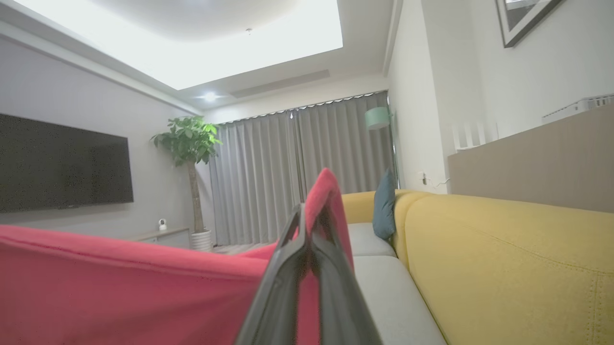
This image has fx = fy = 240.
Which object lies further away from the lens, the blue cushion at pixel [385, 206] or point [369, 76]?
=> Point [369, 76] is more distant.
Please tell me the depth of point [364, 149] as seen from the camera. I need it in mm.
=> Somewhere near 3487 millimetres.
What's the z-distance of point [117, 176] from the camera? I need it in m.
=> The depth is 2.354 metres.
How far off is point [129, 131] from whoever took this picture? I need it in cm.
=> The camera is 264.4 centimetres from point [129, 131].
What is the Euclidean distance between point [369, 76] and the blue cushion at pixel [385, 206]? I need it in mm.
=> 2583 millimetres or so.
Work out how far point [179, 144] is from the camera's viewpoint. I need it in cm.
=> Point [179, 144] sits about 302.7 centimetres away.
